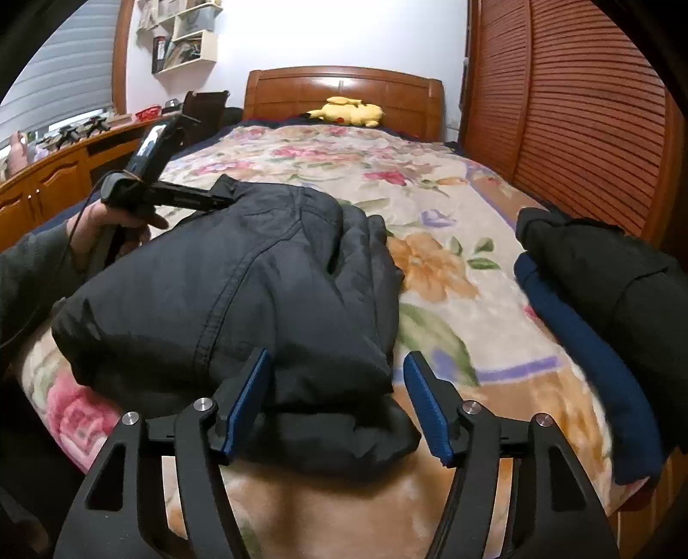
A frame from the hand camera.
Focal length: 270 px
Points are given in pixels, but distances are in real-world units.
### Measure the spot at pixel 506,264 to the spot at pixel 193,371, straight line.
They're about 0.400m apart.

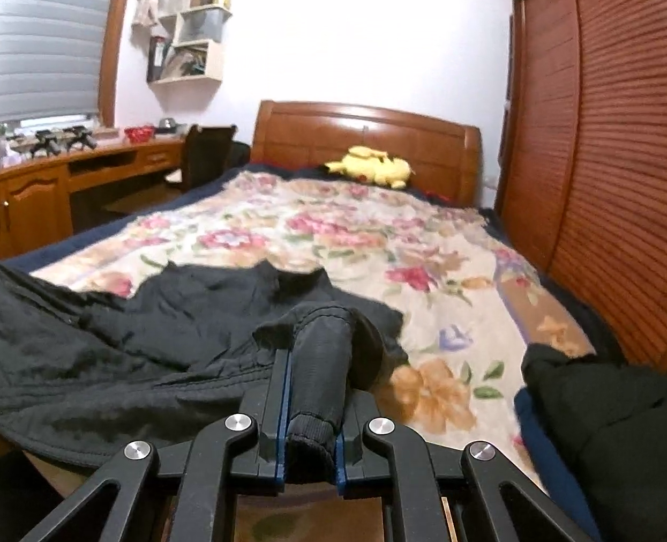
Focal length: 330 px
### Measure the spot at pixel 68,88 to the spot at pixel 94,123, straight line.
They're about 0.336m apart.

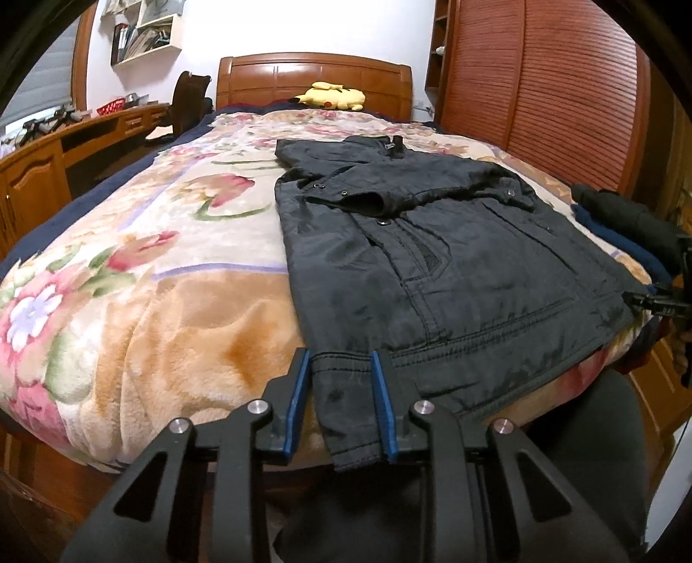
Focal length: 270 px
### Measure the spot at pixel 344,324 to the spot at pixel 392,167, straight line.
They're about 0.323m apart.

